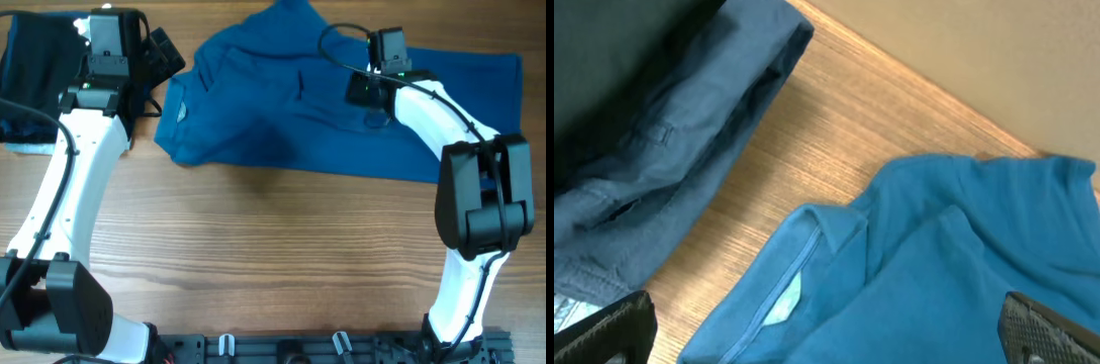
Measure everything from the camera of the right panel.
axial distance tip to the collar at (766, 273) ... 6.1 inches
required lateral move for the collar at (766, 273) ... left
